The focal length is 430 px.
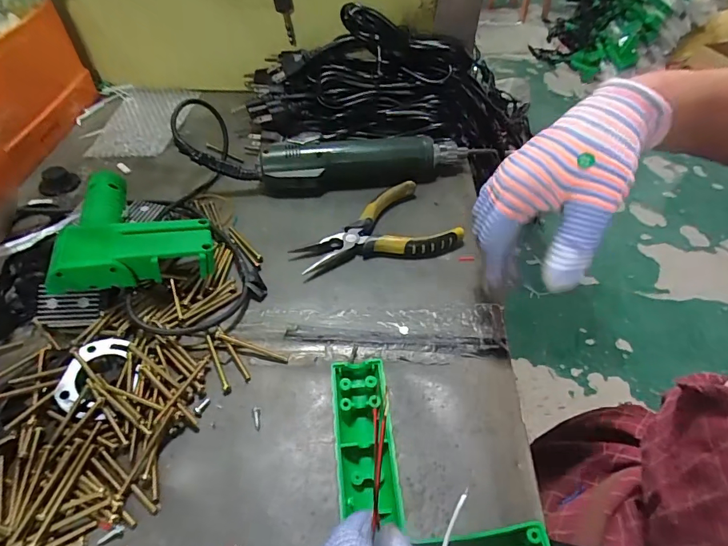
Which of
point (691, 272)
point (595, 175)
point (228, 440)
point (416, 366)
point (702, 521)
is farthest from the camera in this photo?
point (691, 272)

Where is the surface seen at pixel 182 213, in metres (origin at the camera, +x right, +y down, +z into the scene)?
(-0.182, -0.059, 0.434)

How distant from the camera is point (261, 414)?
297 mm

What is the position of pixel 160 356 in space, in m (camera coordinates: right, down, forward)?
(-0.150, 0.061, 0.318)

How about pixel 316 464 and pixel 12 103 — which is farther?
pixel 12 103

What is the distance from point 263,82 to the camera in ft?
1.778

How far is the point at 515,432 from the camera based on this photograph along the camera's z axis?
0.293 meters

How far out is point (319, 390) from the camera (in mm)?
307

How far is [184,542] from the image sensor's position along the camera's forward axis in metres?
0.245

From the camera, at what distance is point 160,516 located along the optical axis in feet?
0.833

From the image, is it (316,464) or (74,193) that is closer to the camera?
(316,464)

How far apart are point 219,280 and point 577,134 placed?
0.956 feet

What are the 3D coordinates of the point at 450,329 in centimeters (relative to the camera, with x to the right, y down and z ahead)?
(6.9, 4.5, 34.5)

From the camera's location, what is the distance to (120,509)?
25.2 centimetres

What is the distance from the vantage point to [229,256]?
38.7 cm

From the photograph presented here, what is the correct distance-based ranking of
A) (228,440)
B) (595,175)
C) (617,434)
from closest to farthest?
(595,175)
(228,440)
(617,434)

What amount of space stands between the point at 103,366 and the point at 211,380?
0.082 meters

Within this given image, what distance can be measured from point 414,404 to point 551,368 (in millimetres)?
1027

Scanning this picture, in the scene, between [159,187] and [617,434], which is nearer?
[617,434]

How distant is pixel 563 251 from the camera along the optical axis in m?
0.268

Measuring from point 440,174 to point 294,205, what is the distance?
16.4cm

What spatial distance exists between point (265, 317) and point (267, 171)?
17.3 centimetres

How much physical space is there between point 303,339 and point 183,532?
0.469ft
